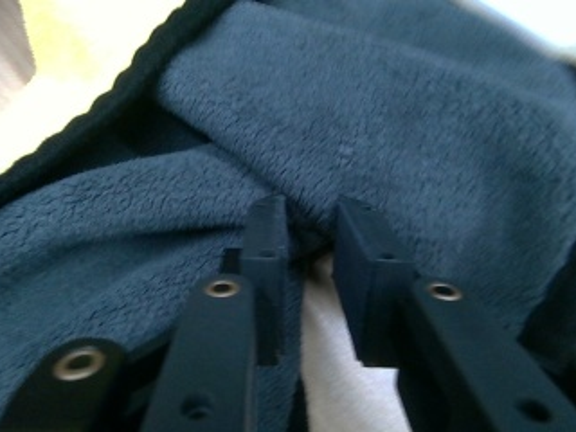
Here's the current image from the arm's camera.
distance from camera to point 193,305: 0.065 m
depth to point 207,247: 0.104 m
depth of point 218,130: 0.118 m
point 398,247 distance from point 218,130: 0.066 m
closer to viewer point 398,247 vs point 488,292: point 398,247
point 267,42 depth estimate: 0.130 m
